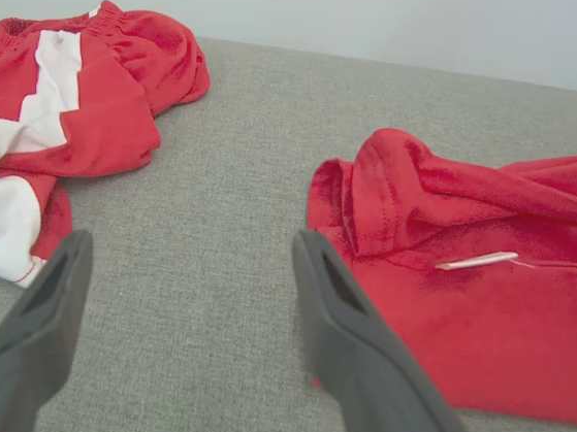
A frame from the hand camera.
In camera coordinates, the spot at [359, 413] has a depth of 7.5 cm.
The distance separating the spot at [193, 420] and the spot at [552, 290] is roughly 15.6 cm.
Between the spot at [469, 36] and the spot at [119, 262], the one closer to the camera is the spot at [119, 262].
As far as I can tell, the spot at [285, 102] is 35.3 cm from the camera.
